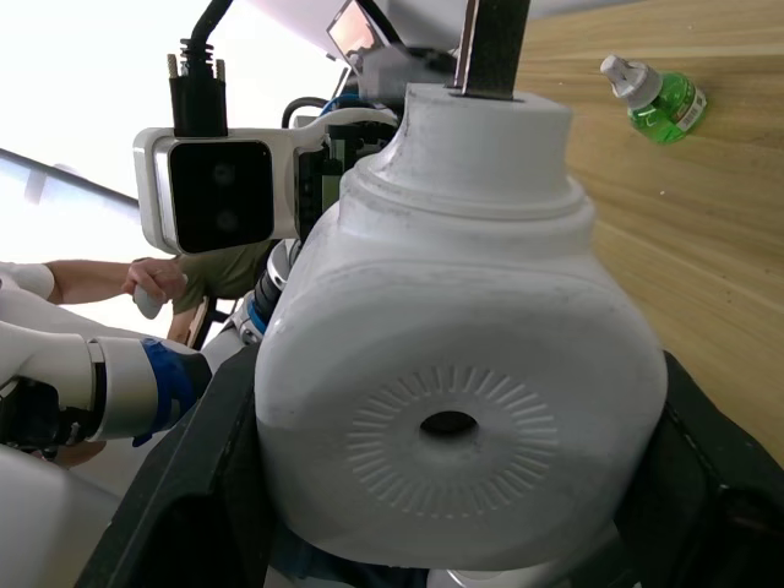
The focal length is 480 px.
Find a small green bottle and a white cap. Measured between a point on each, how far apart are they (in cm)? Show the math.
Small green bottle: at (665, 103), depth ~ 34.4 cm
White cap: at (635, 80), depth ~ 33.9 cm
Gap across the image ~ 2.9 cm
Depth gap = 34.4 - 33.9 = 0.5 cm
Distance = sqrt(gap across the image**2 + depth gap**2) = sqrt(2.9**2 + 0.5**2) = 2.9 cm
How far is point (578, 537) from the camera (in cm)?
7.6
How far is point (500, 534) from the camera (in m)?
0.08
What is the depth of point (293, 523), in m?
0.07
